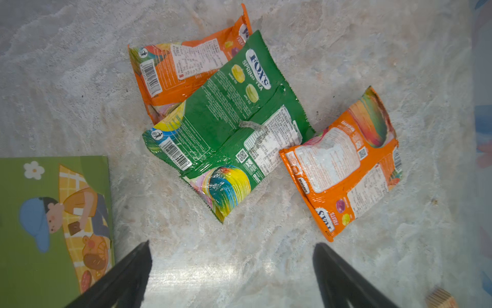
Is it false or true that the crinkly green packet at column 221, row 137 lies on the side of the orange packet at column 344, row 168 opposite the right? true
Of the orange packet at column 344, row 168 or the crinkly green packet at column 221, row 137, which would a left-moving sweep hit last? the crinkly green packet
